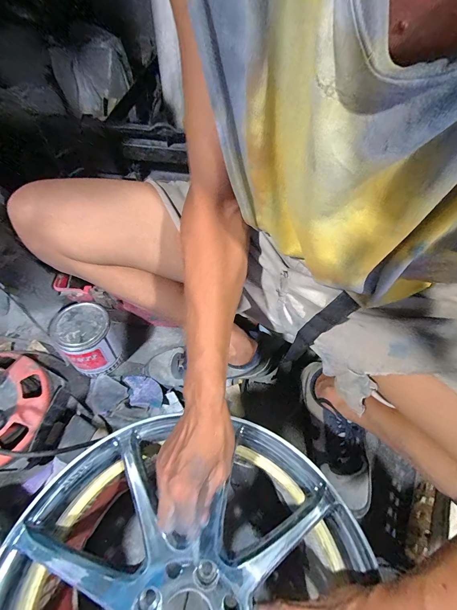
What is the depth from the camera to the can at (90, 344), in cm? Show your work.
Edges: (64, 307), (113, 369)
Physical size across the view ≈ 16.2 cm
Apparent size = √((113 − 64)² + (369 − 307)²) = 79 px
Focal length ≈ 280 px
Depth = focal length × physical size ÷ apparent size = 280 × 16.2 ÷ 79 = 57.4 cm
